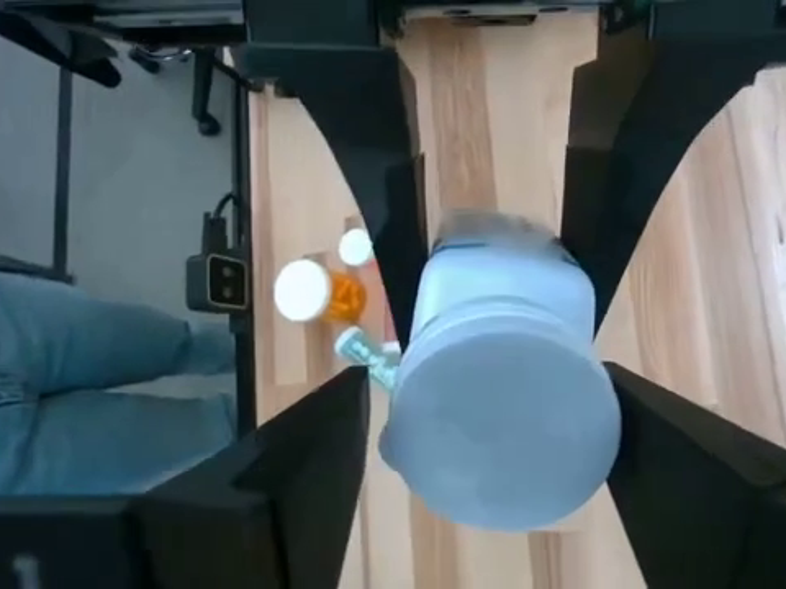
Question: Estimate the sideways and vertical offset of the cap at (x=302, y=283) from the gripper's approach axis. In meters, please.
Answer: Shift 0.102 m to the left and 0.069 m down.

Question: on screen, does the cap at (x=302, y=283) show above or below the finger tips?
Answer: In the frame, the cap at (x=302, y=283) is above the finger tips.

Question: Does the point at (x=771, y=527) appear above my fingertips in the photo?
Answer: No.

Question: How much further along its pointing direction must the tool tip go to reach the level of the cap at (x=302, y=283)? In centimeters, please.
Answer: It's 26.4 cm.

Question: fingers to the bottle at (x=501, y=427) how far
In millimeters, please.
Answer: Something like 21 mm.

